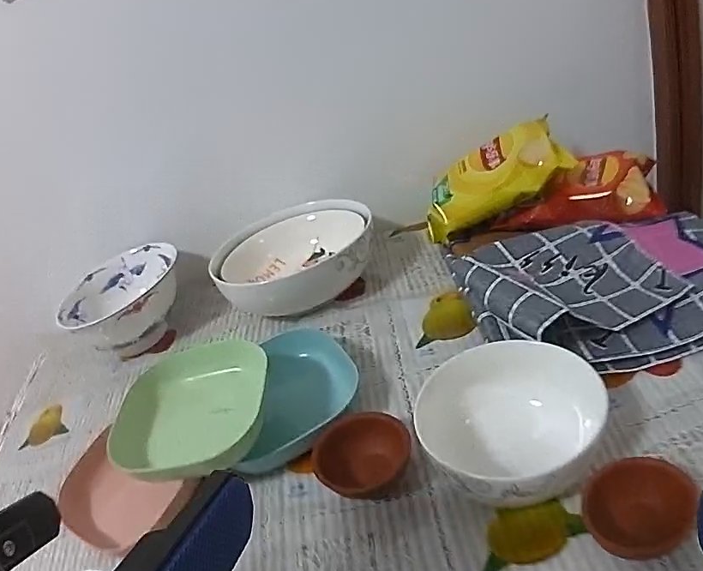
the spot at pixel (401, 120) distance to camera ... 66 centimeters.
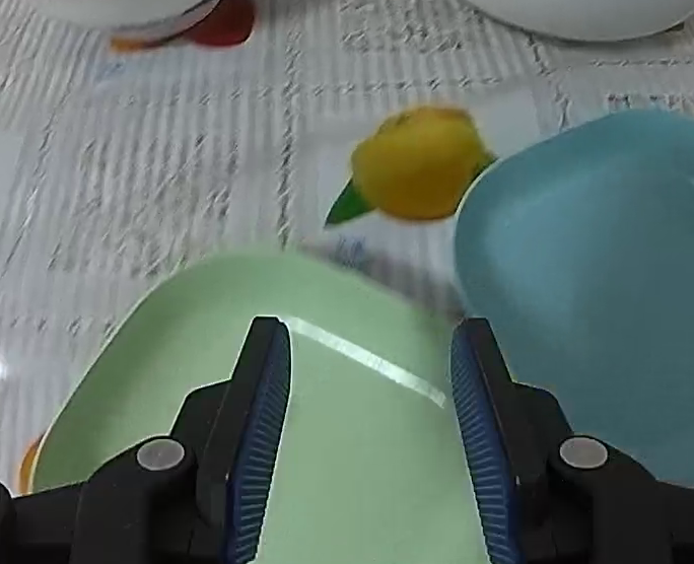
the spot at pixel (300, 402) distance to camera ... 21 centimeters.
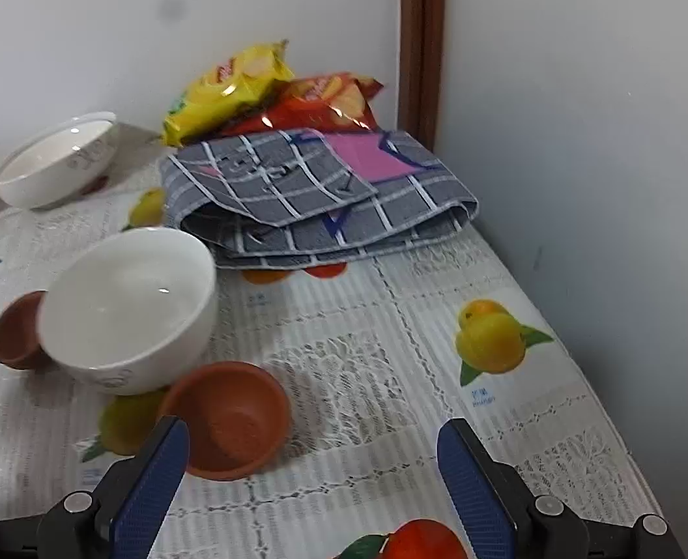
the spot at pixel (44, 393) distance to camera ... 23 centimeters.
